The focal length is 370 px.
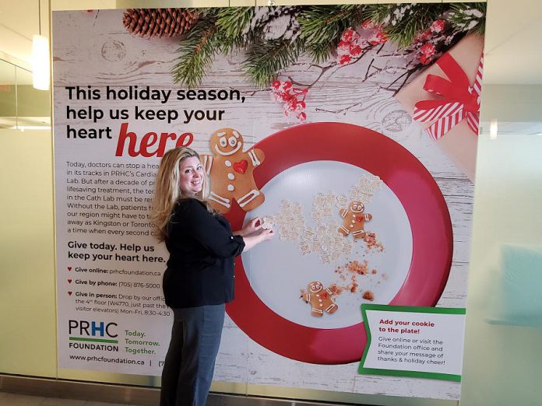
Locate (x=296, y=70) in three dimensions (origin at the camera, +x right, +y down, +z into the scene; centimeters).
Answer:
(12, -62, 171)

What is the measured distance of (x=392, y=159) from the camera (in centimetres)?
172

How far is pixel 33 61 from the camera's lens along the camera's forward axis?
193cm

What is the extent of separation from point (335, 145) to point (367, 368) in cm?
110

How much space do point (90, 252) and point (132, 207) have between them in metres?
0.33

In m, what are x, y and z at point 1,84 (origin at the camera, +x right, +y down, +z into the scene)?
(-1.45, -0.64, 1.98)

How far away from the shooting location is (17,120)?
198 centimetres

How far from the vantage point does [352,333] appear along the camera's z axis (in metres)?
1.79

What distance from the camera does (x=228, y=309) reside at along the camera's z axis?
6.05 ft

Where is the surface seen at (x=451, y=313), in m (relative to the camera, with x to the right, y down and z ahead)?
(0.85, 0.52, 1.74)

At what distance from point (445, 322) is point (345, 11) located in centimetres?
153

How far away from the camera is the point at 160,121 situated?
179cm

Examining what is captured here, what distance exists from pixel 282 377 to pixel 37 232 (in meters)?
1.53

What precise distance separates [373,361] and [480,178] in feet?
3.39

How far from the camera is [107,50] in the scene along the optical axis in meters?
1.80

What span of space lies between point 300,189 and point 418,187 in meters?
0.55

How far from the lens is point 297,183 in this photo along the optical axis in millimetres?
1768

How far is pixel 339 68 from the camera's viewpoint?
1.70 meters
